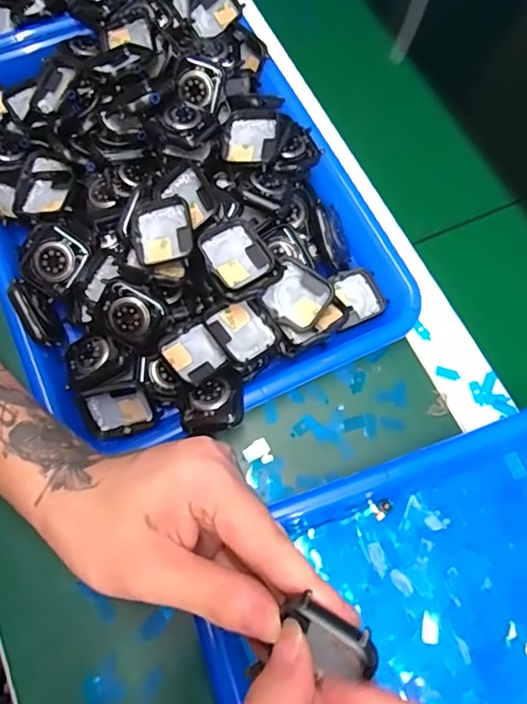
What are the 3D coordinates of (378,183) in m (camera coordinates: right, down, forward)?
(0.235, -0.362, 1.103)

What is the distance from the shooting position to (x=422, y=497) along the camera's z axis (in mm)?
340

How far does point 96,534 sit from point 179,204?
19.7 centimetres

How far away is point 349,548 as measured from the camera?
32.8 cm

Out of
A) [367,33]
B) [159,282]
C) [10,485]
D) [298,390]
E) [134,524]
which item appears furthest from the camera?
[367,33]

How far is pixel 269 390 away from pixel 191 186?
0.138 m

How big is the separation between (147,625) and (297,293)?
0.212 meters

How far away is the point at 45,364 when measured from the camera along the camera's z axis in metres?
0.343

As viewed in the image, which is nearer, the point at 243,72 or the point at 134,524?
the point at 134,524

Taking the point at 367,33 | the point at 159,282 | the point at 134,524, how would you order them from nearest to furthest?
the point at 134,524 < the point at 159,282 < the point at 367,33

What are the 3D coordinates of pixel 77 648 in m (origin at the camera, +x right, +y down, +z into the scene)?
(-0.107, 0.164, 0.315)

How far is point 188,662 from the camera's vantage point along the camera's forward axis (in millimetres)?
311

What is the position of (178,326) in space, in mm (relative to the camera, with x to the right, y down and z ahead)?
(-54, -19, 327)

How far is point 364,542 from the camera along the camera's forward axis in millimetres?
330

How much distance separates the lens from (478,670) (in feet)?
1.036

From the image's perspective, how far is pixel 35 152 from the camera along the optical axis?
14.23 inches

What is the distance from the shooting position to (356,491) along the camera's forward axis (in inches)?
12.57

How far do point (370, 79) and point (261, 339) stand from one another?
2.635ft

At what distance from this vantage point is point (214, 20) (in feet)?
1.357

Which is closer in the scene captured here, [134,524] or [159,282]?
[134,524]

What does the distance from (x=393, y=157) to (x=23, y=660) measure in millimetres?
1019

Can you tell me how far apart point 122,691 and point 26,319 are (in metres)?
0.215

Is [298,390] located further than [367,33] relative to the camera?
No
